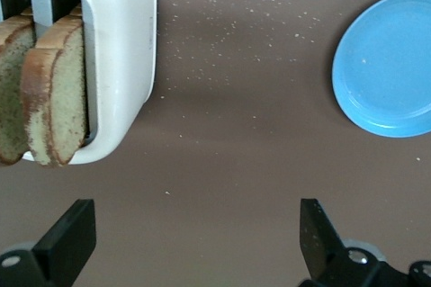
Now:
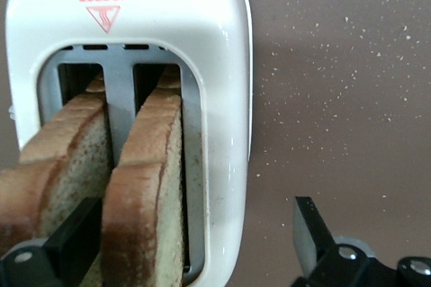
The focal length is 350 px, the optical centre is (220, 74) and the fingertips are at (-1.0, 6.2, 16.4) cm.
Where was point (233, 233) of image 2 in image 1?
[119, 112]
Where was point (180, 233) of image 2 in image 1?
[82, 108]
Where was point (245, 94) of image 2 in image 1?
[126, 22]
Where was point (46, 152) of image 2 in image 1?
out of view
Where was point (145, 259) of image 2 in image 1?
[44, 92]
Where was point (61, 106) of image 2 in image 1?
[2, 20]
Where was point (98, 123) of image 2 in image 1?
[27, 33]
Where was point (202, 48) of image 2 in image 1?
out of view
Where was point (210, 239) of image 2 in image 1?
[100, 113]
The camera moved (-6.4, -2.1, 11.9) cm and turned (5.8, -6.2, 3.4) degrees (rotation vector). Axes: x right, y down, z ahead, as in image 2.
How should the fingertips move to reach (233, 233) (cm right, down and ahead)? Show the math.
In image 1: (119, 112)
Lens distortion: small
With the camera's turn undone = (119, 112) rotated by (-5.8, 6.2, -3.4) degrees = (161, 152)
Shift in y = 152 - 233 = -81 px
Pixels from centre = 152 - 74 = 78 px
Depth = (focal length * move down - pixels from centre * move ahead) / shift = (350 * (-2.1) - 78 * 11.9) / (-81) = (-735 - 928.2) / (-81) = -1663.2 / (-81) = 20.5 cm
Right of the camera = (x - centre x) * depth / focal length = (233 - 220) * 20.5 / 350 = 0.8 cm
Down from the camera = (y - centre y) * depth / focal length = (233 - 74) * 20.5 / 350 = 9.3 cm
Offset = (right, down, depth) - fingertips = (0.8, 9.3, 20.5) - (-1.0, 6.2, 16.4) = (1.8, 3.1, 4.1) cm
Is that point where the fingertips would close? no
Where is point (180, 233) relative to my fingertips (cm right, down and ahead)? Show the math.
In image 1: (82, 108)
Lens distortion: small
With the camera's turn undone = (82, 108) rotated by (-5.8, 6.2, -3.4) degrees = (126, 149)
Shift in y = 149 - 233 = -84 px
Pixels from centre = 149 - 74 = 75 px
Depth = (focal length * move down - pixels from centre * move ahead) / shift = (350 * (-2.1) - 75 * 11.9) / (-84) = (-735 - 892.5) / (-84) = -1627.5 / (-84) = 19.4 cm
Right of the camera = (x - centre x) * depth / focal length = (180 - 220) * 19.4 / 350 = -2.2 cm
Down from the camera = (y - centre y) * depth / focal length = (233 - 74) * 19.4 / 350 = 8.8 cm
Offset = (right, down, depth) - fingertips = (-2.2, 8.8, 19.4) - (-1.0, 6.2, 16.4) = (-1.2, 2.6, 3.0) cm
Is that point where the fingertips would close? no
